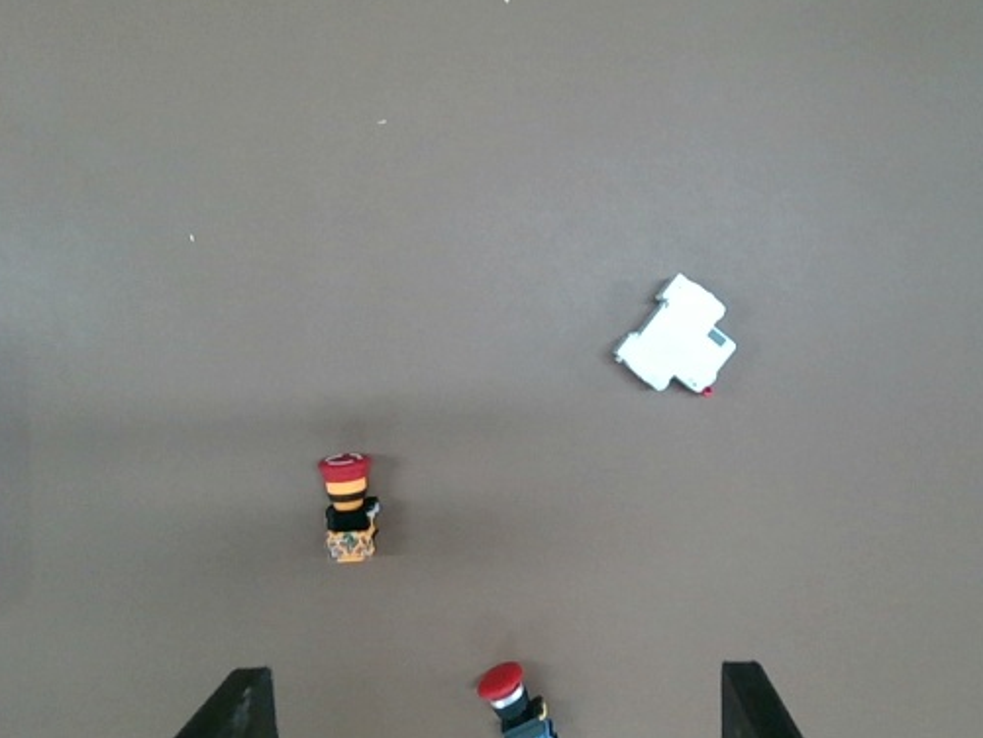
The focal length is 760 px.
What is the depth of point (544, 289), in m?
0.575
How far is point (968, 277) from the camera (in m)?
0.577
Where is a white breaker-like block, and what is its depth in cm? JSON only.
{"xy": [681, 344], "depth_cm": 54.6}
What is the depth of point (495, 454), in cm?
58.7
